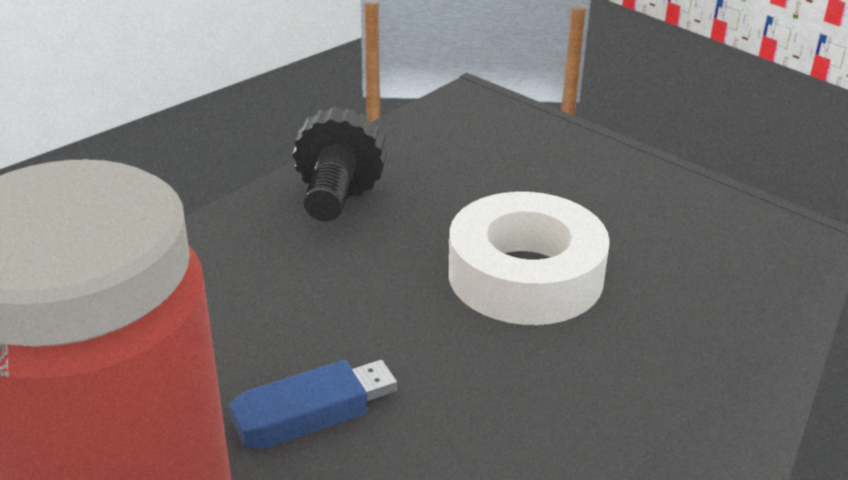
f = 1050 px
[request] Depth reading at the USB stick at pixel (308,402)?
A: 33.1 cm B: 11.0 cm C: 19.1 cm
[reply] A
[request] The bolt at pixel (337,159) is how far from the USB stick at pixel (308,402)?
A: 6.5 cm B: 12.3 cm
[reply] B
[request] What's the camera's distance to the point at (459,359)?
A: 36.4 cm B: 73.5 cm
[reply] A
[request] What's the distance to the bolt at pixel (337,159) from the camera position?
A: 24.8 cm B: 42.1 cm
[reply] B
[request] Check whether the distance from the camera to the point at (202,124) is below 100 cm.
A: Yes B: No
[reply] B
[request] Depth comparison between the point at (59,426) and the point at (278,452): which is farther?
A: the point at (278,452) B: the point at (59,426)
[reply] A
